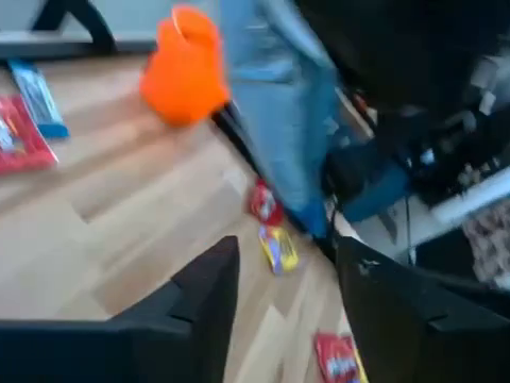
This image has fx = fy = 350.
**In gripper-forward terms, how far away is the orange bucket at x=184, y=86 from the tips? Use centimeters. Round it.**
40 centimeters

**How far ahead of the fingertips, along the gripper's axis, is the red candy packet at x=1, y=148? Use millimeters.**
204 millimeters

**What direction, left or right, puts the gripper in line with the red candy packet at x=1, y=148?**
left

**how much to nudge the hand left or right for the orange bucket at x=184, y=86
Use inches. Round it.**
left by 5 inches

